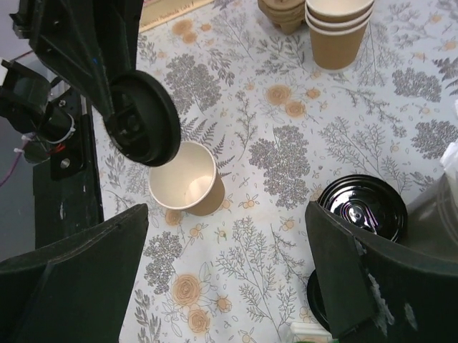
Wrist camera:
**Which way must the takeout coffee cup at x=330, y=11 move to be centred horizontally in the photo, right or left?**
left

**The round black lid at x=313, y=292 moves left: farther from gripper? True or false?**
false

**The round black lid stays where it is. Does the takeout coffee cup need to move up or down in the image to get there?**
down

